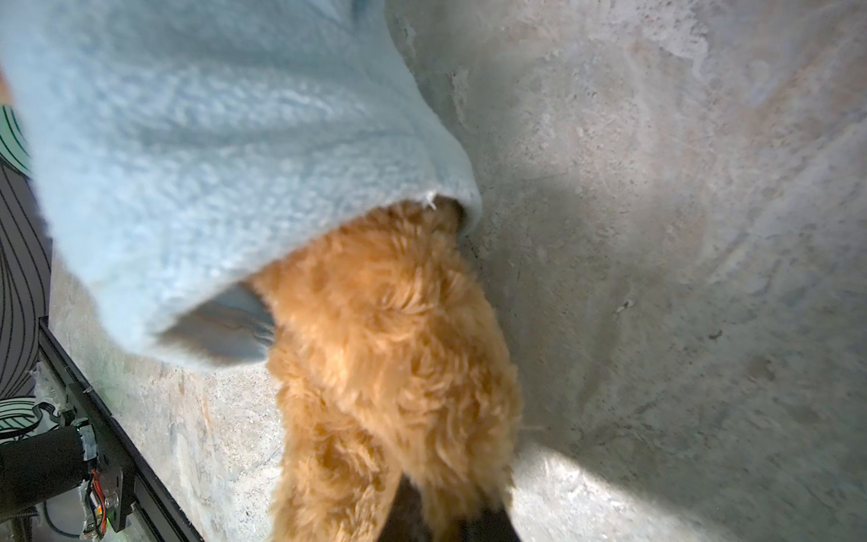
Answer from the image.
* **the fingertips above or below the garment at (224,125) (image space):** below
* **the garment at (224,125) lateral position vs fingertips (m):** 0.04 to the left
